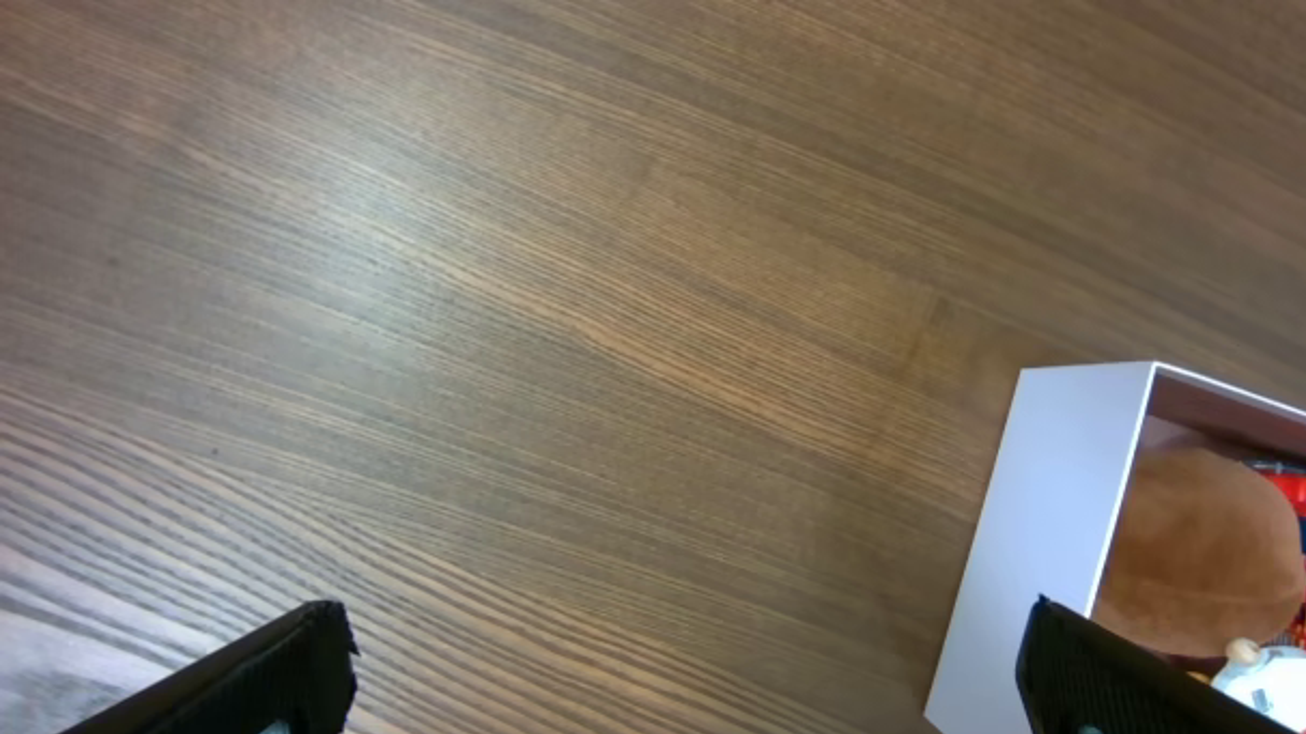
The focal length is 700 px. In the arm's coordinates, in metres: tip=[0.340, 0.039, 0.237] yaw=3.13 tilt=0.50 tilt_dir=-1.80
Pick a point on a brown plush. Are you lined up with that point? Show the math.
Brown plush: at (1201, 588)
Where the gripper would land: (626, 473)
Gap right in the image ~ 0.242 m
Gap up in the image ~ -0.042 m
Image right, in the arm's axes = (cos(yaw), sin(yaw)) = (cos(3.13), sin(3.13)) = (-1.000, 0.012)
Image up, in the arm's axes = (-sin(yaw), cos(yaw)) = (-0.012, -1.000)
Move = gap right * image right + gap up * image up = 0.242 * (-1.000, 0.012) + (-0.042) * (-0.012, -1.000) = (-0.241, 0.045) m
Target = tip + move = (0.340, 0.039) + (-0.241, 0.045) = (0.099, 0.084) m
Distance to move = sqrt((-0.241)**2 + 0.045**2) = 0.245 m
Lined up (within 0.02 m)? 0.245 >= 0.02, so no
